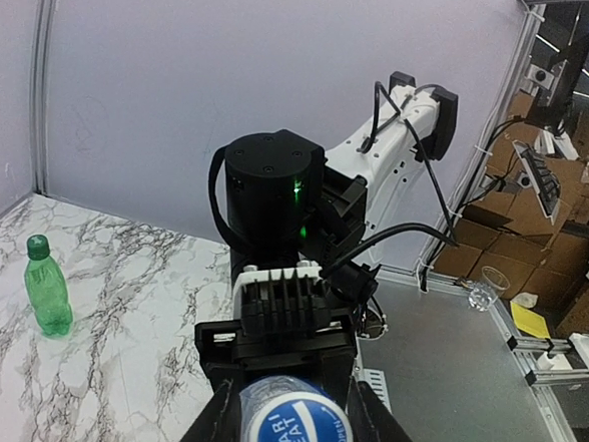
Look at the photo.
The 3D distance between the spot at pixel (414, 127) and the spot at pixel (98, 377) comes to 51.5 centimeters.
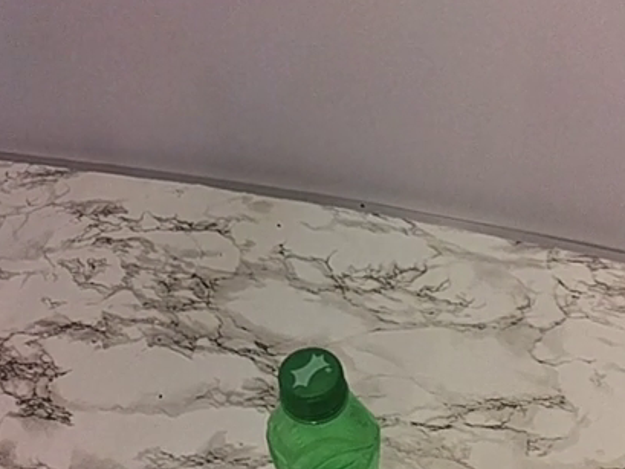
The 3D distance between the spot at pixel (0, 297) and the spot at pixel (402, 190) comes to 46.0 centimeters.
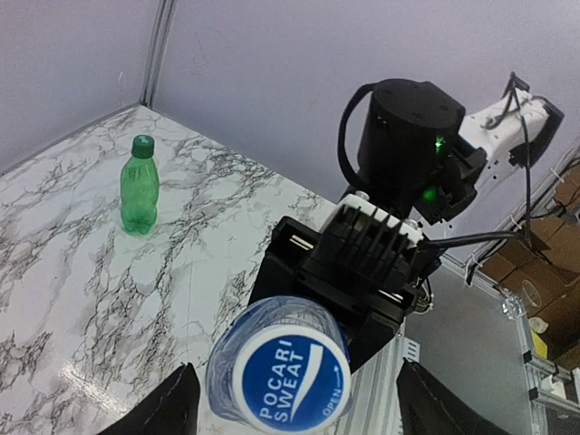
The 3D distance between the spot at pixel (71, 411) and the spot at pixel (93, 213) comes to 31.5 centimeters.
